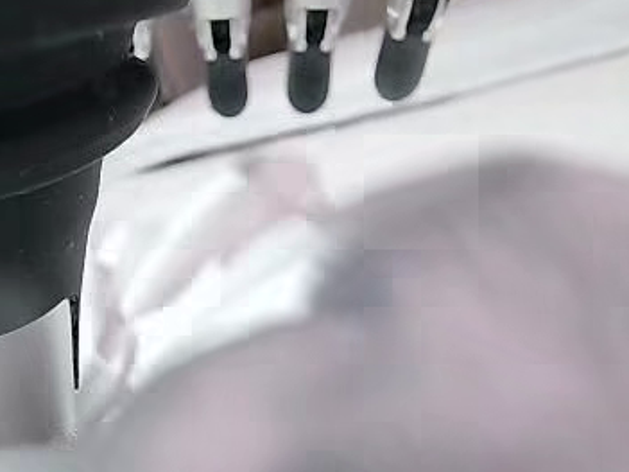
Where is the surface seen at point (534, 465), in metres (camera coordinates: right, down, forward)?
(0.042, 0.045, 0.118)

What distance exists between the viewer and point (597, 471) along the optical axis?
11.7 cm

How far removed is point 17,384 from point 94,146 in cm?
3.9

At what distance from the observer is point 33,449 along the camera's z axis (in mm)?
85

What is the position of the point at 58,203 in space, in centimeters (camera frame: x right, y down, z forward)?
(-2.9, -0.4, 6.1)

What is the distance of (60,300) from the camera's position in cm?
7.0

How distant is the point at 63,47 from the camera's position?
0.048m

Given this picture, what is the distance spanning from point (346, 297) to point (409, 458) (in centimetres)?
6.4

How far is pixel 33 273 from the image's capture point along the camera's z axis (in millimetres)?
64

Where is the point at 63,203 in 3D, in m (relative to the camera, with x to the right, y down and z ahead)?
(-0.029, -0.004, 0.061)

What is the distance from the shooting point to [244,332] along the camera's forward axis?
157 millimetres

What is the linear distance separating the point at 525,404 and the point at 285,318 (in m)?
0.064

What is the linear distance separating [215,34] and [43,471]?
0.116 meters

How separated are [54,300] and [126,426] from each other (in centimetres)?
5.6

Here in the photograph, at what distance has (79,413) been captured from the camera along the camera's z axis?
117 millimetres

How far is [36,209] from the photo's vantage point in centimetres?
5.9

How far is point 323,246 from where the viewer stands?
20.6 cm
